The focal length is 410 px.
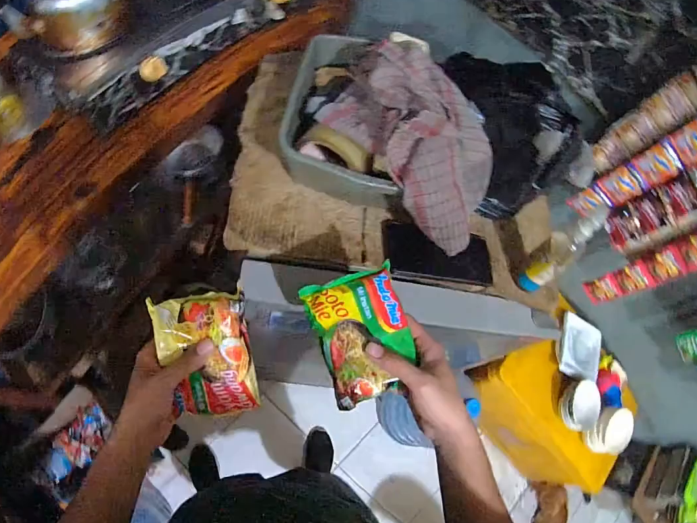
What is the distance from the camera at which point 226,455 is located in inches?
50.05

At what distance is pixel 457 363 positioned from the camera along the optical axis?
1.42 metres

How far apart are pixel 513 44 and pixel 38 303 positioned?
1411mm

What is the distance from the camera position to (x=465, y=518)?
37.5cm

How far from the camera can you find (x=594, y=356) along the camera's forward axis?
4.119ft

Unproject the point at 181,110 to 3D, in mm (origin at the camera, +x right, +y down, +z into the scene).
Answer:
(-323, -317, 735)

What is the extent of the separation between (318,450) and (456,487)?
1156 mm

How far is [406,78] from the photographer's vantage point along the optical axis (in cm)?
47.1

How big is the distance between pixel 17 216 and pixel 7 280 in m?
0.13

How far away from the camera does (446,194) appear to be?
0.48 meters

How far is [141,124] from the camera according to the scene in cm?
67.8

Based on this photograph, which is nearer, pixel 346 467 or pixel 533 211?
pixel 533 211

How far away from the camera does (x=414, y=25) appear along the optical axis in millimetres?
1018

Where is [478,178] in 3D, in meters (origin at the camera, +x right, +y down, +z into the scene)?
(0.186, -0.117, 0.546)

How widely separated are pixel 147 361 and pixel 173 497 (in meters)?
1.23

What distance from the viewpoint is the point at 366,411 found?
1483 mm

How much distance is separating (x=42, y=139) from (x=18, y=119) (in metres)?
0.10

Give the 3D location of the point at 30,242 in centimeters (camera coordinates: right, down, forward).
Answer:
(-55.7, -5.0, 56.0)

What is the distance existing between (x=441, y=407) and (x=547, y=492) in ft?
5.68
